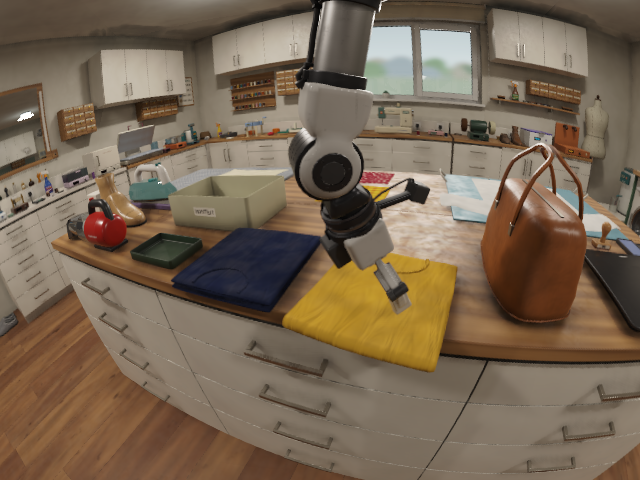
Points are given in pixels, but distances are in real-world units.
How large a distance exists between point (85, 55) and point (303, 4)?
8.229ft

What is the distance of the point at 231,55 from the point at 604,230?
390.9 cm

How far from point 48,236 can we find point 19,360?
3.397ft

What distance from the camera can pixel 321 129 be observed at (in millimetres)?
249

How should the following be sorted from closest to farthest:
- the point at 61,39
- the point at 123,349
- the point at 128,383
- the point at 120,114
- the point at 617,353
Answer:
the point at 617,353 → the point at 123,349 → the point at 128,383 → the point at 61,39 → the point at 120,114

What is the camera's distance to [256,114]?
3.67 meters

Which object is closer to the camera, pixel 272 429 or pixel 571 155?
pixel 272 429

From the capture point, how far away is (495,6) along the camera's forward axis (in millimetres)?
2090

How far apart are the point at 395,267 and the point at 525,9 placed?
3597mm

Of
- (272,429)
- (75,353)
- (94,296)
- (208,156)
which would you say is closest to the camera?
(272,429)

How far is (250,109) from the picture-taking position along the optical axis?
366.7 centimetres

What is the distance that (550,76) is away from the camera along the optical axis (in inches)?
86.93

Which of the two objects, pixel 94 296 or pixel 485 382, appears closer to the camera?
pixel 485 382

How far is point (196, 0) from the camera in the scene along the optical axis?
201.3 centimetres

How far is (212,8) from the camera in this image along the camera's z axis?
2324 millimetres

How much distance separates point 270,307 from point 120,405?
1.33 meters

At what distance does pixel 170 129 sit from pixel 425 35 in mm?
3464

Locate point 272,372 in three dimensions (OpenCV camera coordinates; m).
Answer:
(-0.102, 0.286, 0.584)

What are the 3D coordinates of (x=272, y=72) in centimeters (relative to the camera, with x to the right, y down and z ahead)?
(-61.2, -215.7, 332.7)

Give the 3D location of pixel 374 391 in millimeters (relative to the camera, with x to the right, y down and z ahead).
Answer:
(104, 288, 502)

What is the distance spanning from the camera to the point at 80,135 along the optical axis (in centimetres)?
214.3

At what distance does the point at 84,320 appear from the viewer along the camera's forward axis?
64.63 inches

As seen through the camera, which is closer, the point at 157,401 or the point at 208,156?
the point at 157,401
